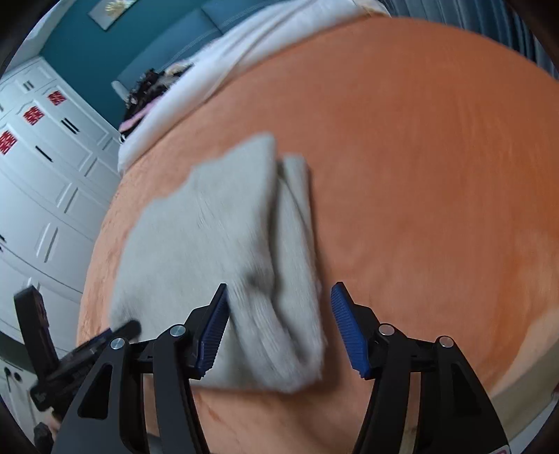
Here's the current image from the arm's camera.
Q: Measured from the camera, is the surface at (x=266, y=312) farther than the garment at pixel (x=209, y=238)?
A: No
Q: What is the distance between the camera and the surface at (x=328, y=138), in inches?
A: 10.2
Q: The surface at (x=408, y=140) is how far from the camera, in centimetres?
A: 19.9
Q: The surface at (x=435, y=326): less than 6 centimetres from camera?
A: No
